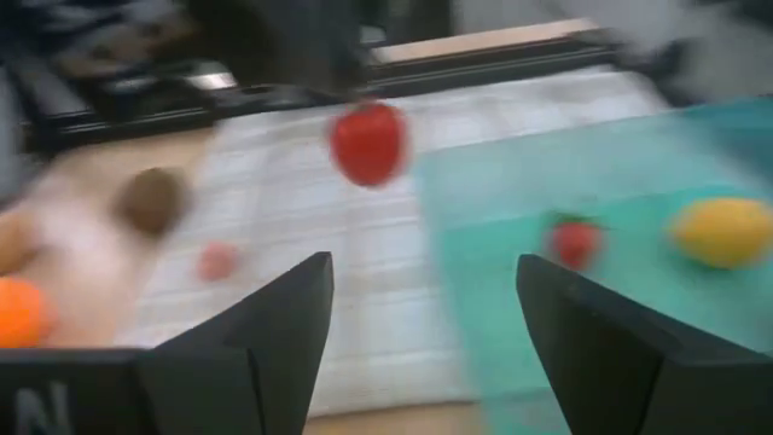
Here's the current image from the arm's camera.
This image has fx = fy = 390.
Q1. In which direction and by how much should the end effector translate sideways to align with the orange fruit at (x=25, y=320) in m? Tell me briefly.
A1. About 0.259 metres left, I think.

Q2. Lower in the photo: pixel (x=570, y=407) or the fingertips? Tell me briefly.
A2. In the photo, pixel (x=570, y=407) appears lower than the fingertips.

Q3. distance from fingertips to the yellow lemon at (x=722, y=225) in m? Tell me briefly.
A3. It's 0.227 metres.

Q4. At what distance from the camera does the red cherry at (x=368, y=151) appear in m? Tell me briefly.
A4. About 0.112 metres from the camera.

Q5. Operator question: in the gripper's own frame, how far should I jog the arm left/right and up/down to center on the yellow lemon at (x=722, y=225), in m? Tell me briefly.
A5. Shift 0.191 metres right and 0.031 metres down.

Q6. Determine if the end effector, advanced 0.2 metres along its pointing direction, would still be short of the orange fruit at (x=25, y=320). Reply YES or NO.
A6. NO

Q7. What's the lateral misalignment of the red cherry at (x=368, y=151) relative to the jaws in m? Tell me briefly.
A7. Estimate: 0.015 metres left.

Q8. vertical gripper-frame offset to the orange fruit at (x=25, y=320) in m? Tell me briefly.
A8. Estimate: 0.107 metres down.

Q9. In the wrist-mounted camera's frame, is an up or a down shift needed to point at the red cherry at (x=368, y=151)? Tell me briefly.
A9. Looks like up.

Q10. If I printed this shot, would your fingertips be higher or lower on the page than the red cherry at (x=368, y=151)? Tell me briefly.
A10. The fingertips are lower in the shot.

